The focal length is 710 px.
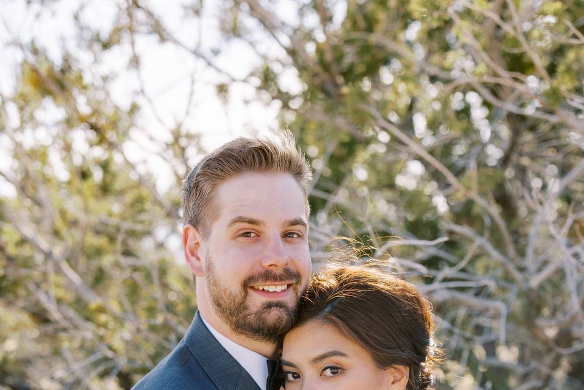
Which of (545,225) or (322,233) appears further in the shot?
(545,225)

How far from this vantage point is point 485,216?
6109mm

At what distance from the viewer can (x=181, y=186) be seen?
9.30ft

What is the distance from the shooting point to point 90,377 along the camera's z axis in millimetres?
6242

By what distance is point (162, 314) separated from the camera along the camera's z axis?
5977 mm

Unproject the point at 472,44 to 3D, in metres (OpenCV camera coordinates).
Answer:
(1.19, -0.99, 4.62)

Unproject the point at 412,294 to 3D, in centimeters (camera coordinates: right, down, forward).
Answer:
(50, 41, 292)

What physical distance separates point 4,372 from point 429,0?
21.9 ft

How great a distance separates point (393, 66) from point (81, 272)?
4020 mm

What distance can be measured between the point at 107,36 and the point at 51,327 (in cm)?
277

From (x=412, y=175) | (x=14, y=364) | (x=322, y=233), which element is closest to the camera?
(x=322, y=233)

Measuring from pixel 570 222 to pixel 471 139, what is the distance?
2293mm

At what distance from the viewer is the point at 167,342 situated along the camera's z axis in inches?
224

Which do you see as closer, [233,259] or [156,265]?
[233,259]

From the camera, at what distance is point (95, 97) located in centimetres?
638

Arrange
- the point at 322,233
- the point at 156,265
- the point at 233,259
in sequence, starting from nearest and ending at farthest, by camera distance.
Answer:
the point at 233,259
the point at 322,233
the point at 156,265

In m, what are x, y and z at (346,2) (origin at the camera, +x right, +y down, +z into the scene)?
(0.52, -1.83, 6.71)

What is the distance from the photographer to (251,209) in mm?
2436

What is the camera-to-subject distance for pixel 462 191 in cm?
518

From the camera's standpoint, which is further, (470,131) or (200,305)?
(470,131)

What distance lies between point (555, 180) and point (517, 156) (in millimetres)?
811

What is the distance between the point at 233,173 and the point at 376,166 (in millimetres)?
3918

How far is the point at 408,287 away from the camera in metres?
2.93
